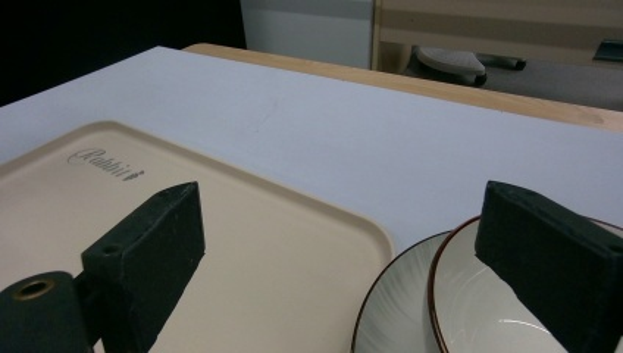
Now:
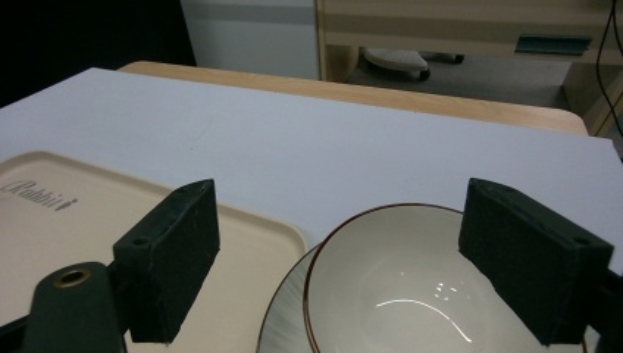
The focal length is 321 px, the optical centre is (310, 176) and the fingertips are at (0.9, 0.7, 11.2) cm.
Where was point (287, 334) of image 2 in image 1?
[381, 346]
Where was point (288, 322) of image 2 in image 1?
[382, 333]
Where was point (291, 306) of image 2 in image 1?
[384, 315]
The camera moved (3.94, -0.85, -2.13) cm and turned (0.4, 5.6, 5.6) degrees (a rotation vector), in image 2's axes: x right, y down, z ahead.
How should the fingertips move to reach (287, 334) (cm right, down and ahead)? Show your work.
In image 1: (381, 346)
Lens distortion: small
With the camera's turn undone = (381, 346) rotated by (-0.4, -5.6, -5.6) degrees = (365, 339)
Disparity in x = 365 - 287 = 78 px
Pixels from centre = 365 - 310 = 55 px
Depth = (focal length · move right - pixels from centre · move ahead) / disparity = (321 · 3.94 - 55 · (-2.13)) / 78 = (1264.74 - (-117.15)) / 78 = 1381.89 / 78 = 17.7 cm
Right of the camera = (x - centre x) · depth / focal length = (287 - 310) · 17.7 / 321 = -1.3 cm
Down from the camera = (y - centre y) · depth / focal length = (334 - 176) · 17.7 / 321 = 8.7 cm
From the fingertips = (right, down, depth) - fingertips = (-1.3, 8.7, 17.7) - (0.9, 0.7, 11.2) = (-2.2, 8.0, 6.5) cm
Would the fingertips close on that exact spot? no
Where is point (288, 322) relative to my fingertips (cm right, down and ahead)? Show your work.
In image 1: (382, 333)
Lens distortion: small
With the camera's turn undone = (382, 333) rotated by (-0.4, -5.6, -5.6) degrees = (365, 327)
Disparity in x = 365 - 288 = 77 px
Pixels from centre = 365 - 310 = 55 px
Depth = (focal length · move right - pixels from centre · move ahead) / disparity = (321 · 3.94 - 55 · (-2.13)) / 77 = (1264.74 - (-117.15)) / 77 = 1381.89 / 77 = 17.9 cm
Right of the camera = (x - centre x) · depth / focal length = (288 - 310) · 17.9 / 321 = -1.2 cm
Down from the camera = (y - centre y) · depth / focal length = (322 - 176) · 17.9 / 321 = 8.1 cm
From the fingertips = (right, down, depth) - fingertips = (-1.2, 8.1, 17.9) - (0.9, 0.7, 11.2) = (-2.1, 7.4, 6.7) cm
Would the fingertips close on that exact spot? no
